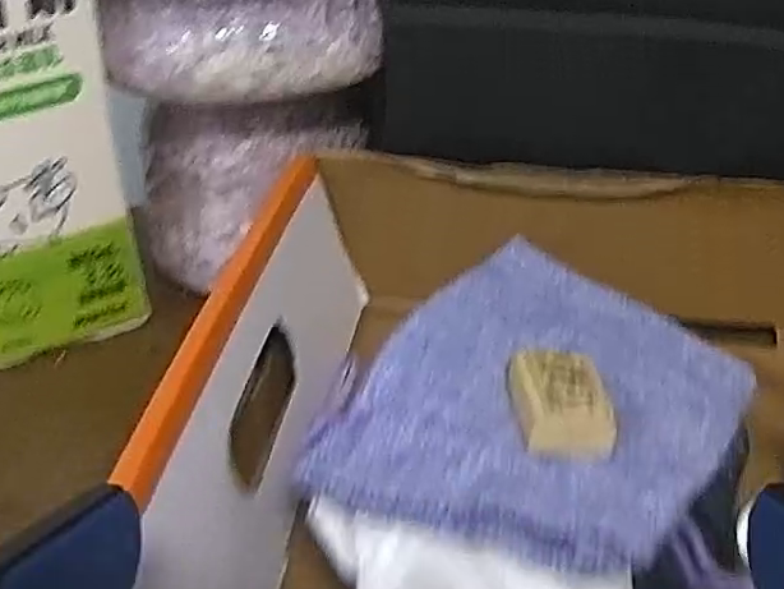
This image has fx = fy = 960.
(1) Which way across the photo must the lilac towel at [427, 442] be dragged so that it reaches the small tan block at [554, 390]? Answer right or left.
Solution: right
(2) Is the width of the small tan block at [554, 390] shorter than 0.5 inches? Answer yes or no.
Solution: no
